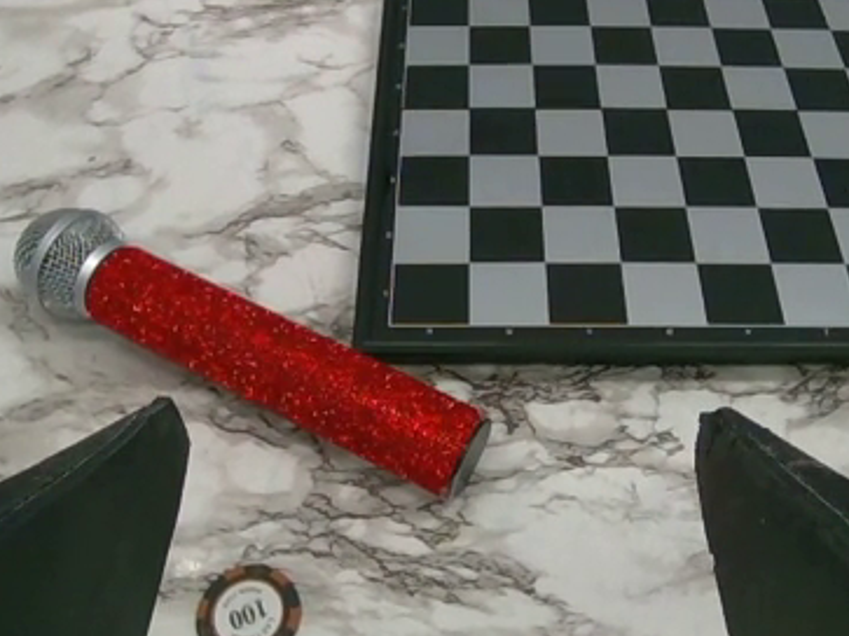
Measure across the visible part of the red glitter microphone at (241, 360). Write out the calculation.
Physical size ≈ 3.6 cm
Edge pixels: (227, 390), (266, 312)
Size in pixels = √((266 - 227)² + (390 - 312)²) = 87 px
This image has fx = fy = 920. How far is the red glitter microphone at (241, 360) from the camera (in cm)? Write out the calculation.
Distance = focal length · physical size / size in pixels = 920 · 3.6 / 87 = 38.1 cm
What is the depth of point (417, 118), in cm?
49.0
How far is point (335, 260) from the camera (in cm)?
45.7
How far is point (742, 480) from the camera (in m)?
0.126
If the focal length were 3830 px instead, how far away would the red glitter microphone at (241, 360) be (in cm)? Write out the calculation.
Distance = focal length · physical size / size in pixels = 3830 · 3.6 / 87 = 158.5 cm
